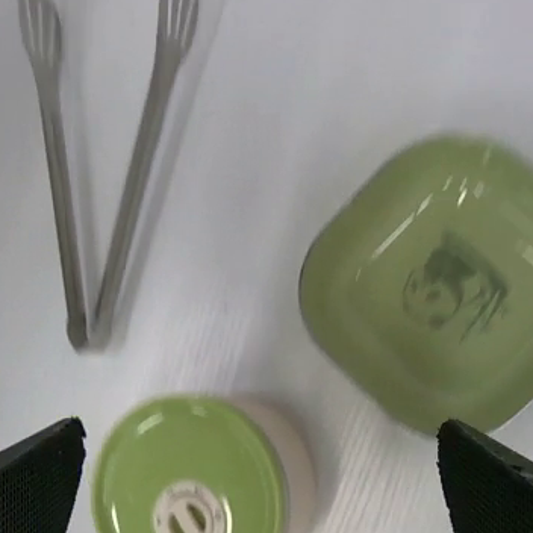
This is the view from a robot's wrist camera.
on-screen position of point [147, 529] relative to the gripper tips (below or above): Below.
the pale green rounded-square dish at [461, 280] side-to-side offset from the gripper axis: Right 11.8 centimeters.
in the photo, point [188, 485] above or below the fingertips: Below.
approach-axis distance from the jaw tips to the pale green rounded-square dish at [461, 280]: 17.7 centimeters.
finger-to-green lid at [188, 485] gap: 18.2 centimeters.
